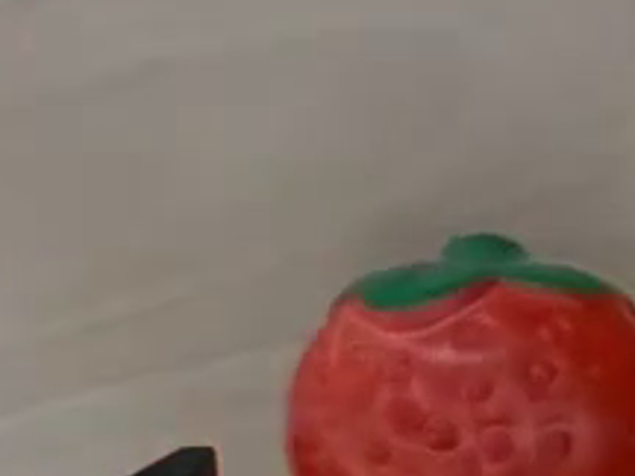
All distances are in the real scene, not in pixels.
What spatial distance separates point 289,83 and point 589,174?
0.043 meters

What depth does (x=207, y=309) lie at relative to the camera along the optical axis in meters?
0.134

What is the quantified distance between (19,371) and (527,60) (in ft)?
0.275

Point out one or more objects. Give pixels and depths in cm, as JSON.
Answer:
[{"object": "red strawberry", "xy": [483, 468], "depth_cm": 8.8}]

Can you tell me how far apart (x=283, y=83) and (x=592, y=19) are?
4.2cm

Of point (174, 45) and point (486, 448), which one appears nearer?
point (486, 448)

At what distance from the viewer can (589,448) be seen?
87mm

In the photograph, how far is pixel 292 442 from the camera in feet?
0.324

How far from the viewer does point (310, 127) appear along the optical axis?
133mm

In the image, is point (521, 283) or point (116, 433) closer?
point (521, 283)

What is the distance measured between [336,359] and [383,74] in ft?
0.166

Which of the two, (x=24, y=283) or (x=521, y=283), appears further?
(x=24, y=283)

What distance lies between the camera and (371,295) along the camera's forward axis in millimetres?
98

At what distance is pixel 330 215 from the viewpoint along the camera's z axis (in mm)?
132

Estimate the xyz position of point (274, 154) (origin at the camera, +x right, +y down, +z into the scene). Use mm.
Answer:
(-6, -11, 134)

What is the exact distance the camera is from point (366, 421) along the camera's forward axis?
92 millimetres

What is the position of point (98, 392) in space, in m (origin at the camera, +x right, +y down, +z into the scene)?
(-0.031, 0.022, 0.137)

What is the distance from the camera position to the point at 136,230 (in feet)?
0.448
